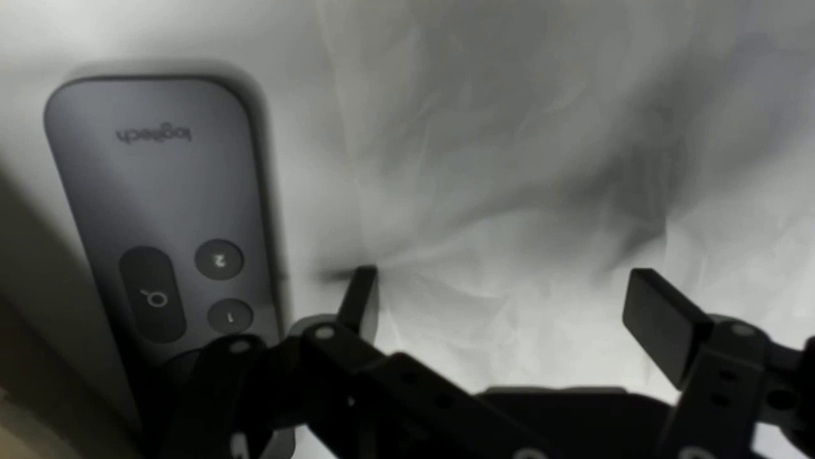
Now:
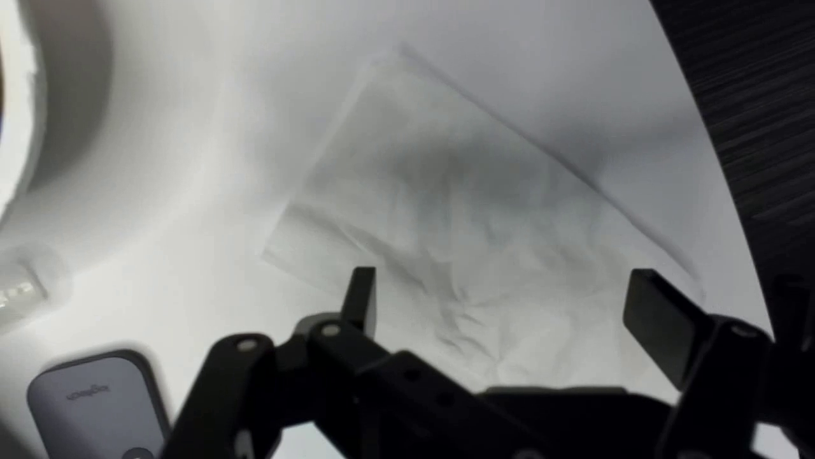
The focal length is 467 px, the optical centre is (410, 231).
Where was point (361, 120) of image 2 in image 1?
out of view
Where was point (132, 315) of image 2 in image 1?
[240, 18]
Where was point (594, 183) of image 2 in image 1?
out of view
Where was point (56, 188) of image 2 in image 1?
out of view
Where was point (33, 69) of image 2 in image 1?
out of view
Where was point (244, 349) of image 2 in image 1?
on the gripper
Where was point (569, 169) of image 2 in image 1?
out of view
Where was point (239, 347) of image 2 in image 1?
on the gripper
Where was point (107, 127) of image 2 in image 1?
out of view
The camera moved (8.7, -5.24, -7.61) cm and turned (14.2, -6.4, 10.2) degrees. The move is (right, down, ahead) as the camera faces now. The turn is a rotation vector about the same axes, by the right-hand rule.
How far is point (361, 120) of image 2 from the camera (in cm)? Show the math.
Match in image 1: out of view, so can't triangulate
Depth ≈ 20.8 cm
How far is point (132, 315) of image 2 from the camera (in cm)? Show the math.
Match in image 1: (240, 18)
Lens distortion: small
With the camera's turn undone = (240, 18) rotated by (-14.2, 6.4, -10.2) degrees = (285, 175)
Shift in x = 285 − 132 = 153 px
Pixels from centre = 285 − 410 = -125 px
Depth = (focal length × move right − pixels from centre × move ahead) ÷ shift = (467 × 8.7 − (-125) × (-7.61)) ÷ 153 = (4062.9 − 951.25) ÷ 153 = 3111.65 ÷ 153 = 20.3 cm
